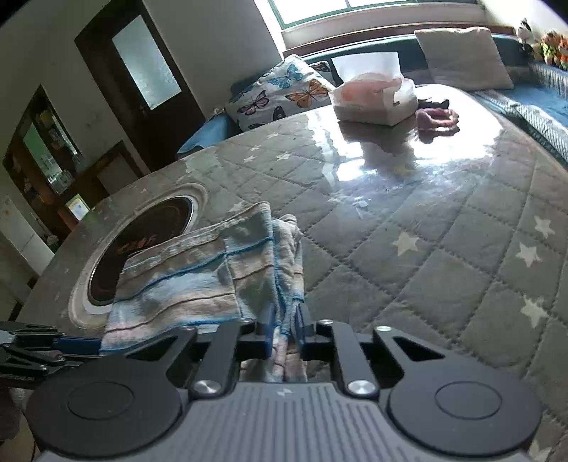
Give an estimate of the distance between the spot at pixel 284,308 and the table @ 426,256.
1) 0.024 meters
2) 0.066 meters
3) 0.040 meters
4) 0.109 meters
4) 0.109 meters
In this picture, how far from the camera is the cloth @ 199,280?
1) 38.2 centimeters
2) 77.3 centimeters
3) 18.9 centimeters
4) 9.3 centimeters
3) 18.9 centimeters
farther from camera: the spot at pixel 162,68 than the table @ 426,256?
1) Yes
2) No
1) Yes
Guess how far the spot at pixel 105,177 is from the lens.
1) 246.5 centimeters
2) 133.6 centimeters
1) 246.5 centimeters
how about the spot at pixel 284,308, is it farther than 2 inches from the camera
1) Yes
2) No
1) Yes
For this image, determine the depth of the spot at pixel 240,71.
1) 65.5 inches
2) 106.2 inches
1) 65.5 inches
